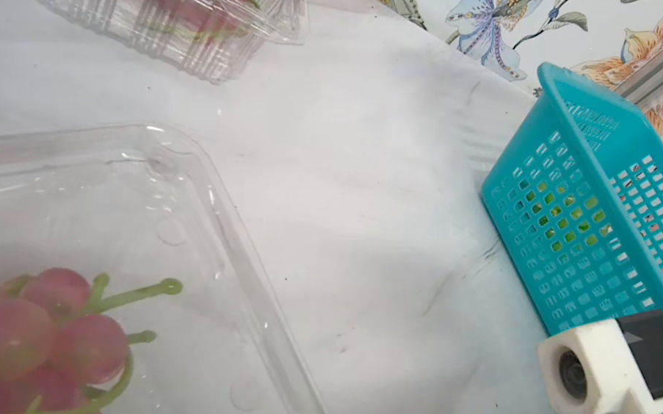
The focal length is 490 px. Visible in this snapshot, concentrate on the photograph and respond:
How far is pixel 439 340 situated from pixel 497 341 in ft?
0.20

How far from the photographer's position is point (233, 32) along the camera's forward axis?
0.891 feet

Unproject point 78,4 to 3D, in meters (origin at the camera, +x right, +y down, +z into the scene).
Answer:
(-0.117, -0.088, 0.266)

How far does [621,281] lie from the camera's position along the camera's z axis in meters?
0.31

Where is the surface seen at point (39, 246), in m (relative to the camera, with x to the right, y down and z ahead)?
(-0.107, 0.015, 0.200)

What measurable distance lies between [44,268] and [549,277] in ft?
1.04

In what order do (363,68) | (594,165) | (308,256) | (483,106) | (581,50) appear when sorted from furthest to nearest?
(581,50)
(483,106)
(363,68)
(594,165)
(308,256)

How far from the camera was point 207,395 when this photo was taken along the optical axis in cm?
20.1

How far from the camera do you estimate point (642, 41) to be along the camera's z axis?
0.64m

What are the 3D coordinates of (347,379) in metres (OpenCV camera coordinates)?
(0.009, 0.082, 0.242)

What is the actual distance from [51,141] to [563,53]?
23.53 inches

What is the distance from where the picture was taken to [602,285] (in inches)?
12.58

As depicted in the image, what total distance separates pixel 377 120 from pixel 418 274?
128 millimetres

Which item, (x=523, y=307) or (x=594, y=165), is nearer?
(x=594, y=165)

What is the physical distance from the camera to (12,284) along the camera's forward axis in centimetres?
18.7

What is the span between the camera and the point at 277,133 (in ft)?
1.03

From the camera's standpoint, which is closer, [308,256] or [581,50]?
[308,256]

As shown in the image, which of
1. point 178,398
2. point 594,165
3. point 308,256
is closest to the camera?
point 178,398

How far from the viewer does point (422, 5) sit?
53.5cm

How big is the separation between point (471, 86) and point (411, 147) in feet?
0.58

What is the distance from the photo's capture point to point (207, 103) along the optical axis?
293mm

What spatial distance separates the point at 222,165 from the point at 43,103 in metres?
0.08

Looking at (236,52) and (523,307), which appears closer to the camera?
(236,52)
